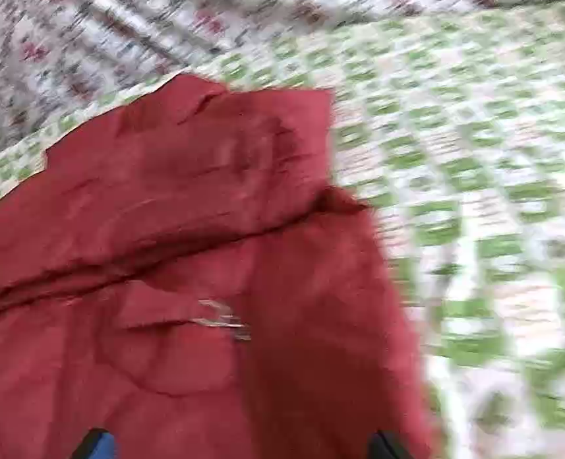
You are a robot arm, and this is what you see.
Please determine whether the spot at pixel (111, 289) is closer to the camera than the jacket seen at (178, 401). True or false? False.
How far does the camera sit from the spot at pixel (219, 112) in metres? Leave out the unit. 0.388
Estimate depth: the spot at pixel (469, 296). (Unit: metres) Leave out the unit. 0.220
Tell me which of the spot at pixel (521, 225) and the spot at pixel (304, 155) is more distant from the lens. spot at pixel (304, 155)
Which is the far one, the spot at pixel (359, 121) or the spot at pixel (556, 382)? spot at pixel (359, 121)
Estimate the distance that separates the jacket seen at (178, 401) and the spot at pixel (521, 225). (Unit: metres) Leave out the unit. 0.250
